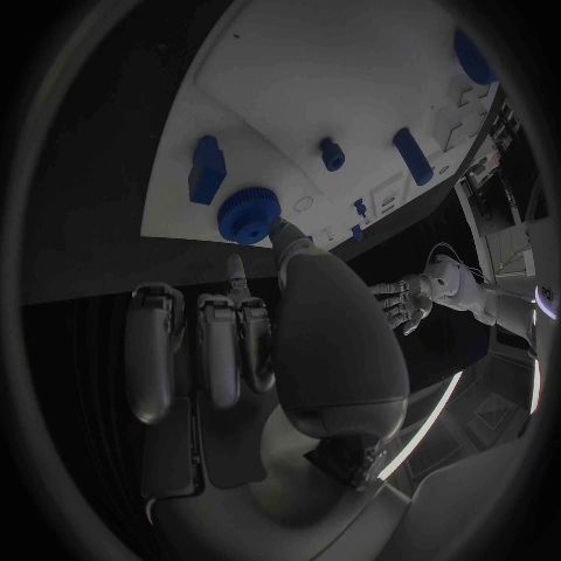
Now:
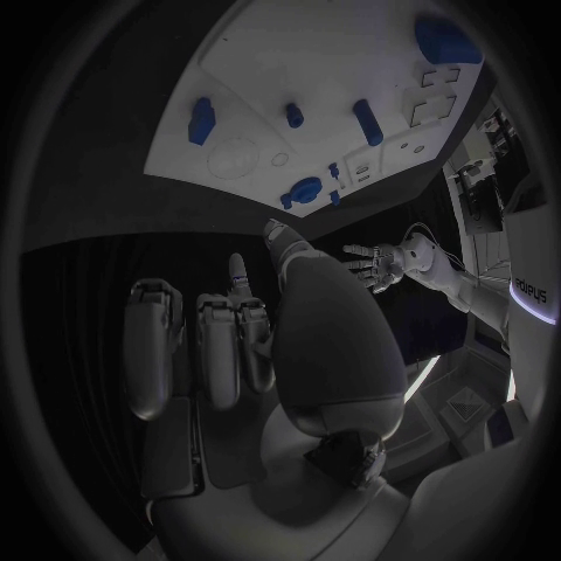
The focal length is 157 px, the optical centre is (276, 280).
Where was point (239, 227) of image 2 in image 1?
[255, 274]
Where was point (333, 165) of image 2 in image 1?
[359, 201]
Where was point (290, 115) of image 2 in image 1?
[327, 155]
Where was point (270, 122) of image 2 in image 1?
[299, 163]
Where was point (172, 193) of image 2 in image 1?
[179, 252]
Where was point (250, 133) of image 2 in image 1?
[270, 178]
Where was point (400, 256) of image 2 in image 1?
[427, 285]
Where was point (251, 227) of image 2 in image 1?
[269, 272]
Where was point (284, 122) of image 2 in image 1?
[318, 162]
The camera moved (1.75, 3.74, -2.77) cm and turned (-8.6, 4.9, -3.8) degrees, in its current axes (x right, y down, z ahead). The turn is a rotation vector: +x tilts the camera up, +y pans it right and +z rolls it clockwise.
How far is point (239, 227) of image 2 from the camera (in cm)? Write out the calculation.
Match in image 1: (255, 274)
Lens distortion: too large to triangulate
Estimated depth ≈ 37.3 cm
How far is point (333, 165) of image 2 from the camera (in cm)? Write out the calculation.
Match in image 1: (359, 201)
Lens distortion: too large to triangulate
Estimated depth ≈ 21.8 cm
